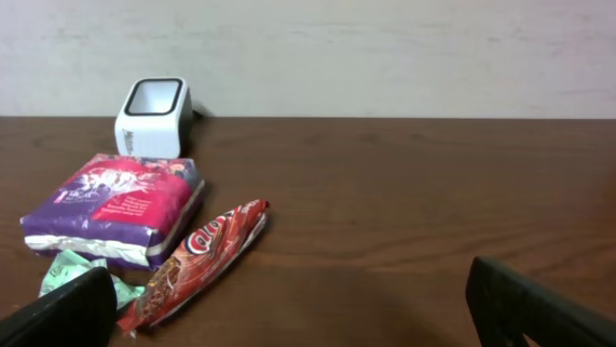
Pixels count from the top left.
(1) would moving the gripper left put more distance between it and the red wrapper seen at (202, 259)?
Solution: No.
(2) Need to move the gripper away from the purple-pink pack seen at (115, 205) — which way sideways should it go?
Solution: Right.
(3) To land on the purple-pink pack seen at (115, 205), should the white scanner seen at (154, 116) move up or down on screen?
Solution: Down.
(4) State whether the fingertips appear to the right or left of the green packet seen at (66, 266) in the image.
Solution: Right.
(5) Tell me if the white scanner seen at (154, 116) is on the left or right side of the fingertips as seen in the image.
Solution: Left.
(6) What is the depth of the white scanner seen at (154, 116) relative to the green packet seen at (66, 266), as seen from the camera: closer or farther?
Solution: Farther.
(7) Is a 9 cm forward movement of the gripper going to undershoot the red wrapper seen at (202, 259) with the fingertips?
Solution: Yes.
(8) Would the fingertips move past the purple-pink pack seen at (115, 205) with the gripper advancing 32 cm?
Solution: Yes.
